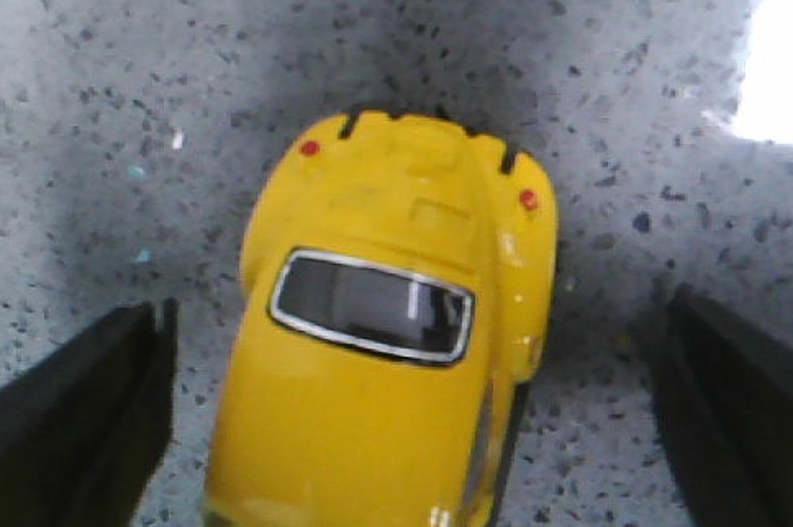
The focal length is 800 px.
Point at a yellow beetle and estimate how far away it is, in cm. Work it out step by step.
Location: (402, 236)
Opposite edges: (234, 344), (519, 389)
Size in pixels = sqrt((519 - 234)^2 + (389 - 344)^2) = 289 px
Real size: about 4.0 cm
Depth = focal length * real size / size in pixels = 800 * 4.0 / 289 = 11.1 cm
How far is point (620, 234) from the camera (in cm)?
12.6
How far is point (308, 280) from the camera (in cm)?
10.4
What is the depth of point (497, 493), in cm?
13.4
